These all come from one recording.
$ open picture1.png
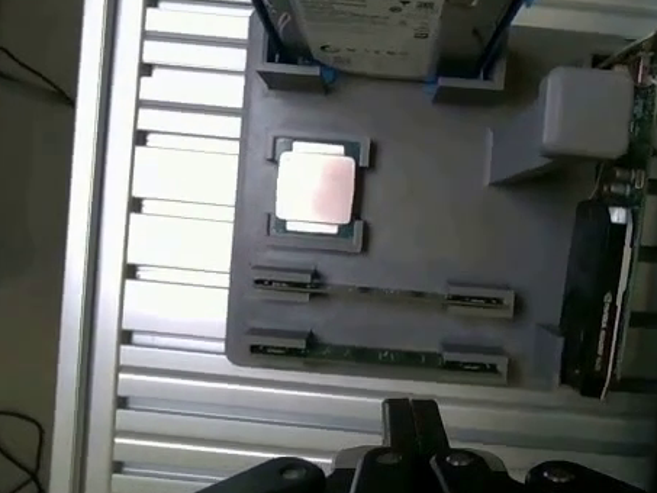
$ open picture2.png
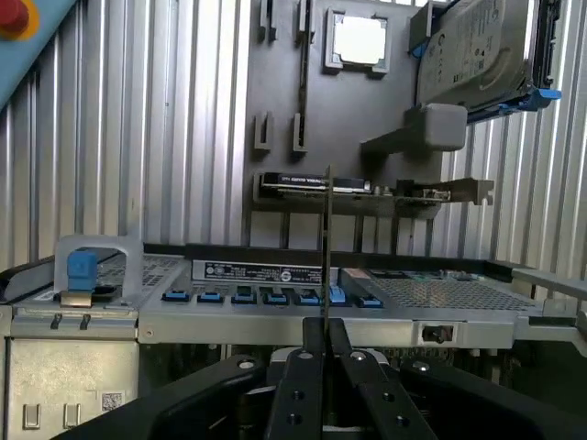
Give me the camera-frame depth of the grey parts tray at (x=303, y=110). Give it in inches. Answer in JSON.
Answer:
{"value_in": 13.7}
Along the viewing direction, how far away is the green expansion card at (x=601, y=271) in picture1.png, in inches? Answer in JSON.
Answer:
{"value_in": 9.8}
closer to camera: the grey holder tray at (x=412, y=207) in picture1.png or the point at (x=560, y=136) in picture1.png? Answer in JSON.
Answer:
{"value": "point at (x=560, y=136) in picture1.png"}
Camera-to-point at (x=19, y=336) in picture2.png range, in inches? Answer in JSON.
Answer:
{"value_in": 7.3}
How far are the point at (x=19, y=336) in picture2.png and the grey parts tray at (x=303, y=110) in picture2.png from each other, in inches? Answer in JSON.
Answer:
{"value_in": 11.0}
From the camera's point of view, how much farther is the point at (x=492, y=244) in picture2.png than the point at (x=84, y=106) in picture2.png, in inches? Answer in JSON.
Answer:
{"value_in": 2.7}
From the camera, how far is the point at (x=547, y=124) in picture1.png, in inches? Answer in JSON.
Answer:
{"value_in": 7.3}
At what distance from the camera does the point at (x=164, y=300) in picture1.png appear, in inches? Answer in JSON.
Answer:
{"value_in": 13.7}
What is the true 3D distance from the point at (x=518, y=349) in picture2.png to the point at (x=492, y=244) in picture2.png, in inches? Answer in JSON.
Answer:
{"value_in": 4.5}
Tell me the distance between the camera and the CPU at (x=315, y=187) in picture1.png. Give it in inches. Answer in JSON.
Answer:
{"value_in": 12.4}
